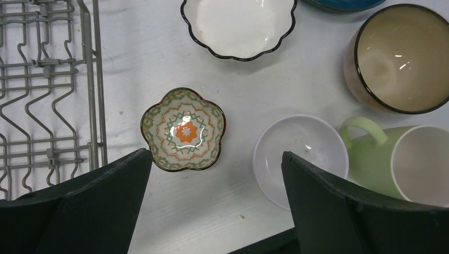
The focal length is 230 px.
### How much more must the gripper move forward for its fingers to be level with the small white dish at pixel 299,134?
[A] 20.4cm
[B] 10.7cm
[B] 10.7cm

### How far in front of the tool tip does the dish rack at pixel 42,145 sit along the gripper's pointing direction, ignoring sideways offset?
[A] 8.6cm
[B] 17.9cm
[A] 8.6cm

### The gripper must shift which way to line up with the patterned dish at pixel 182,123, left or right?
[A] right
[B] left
[B] left

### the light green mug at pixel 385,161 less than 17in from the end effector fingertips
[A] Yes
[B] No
[A] Yes

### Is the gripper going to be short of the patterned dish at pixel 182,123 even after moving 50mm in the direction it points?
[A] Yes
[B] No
[A] Yes

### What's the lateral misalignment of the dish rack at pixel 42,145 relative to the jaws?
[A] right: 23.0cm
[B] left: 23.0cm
[B] left: 23.0cm

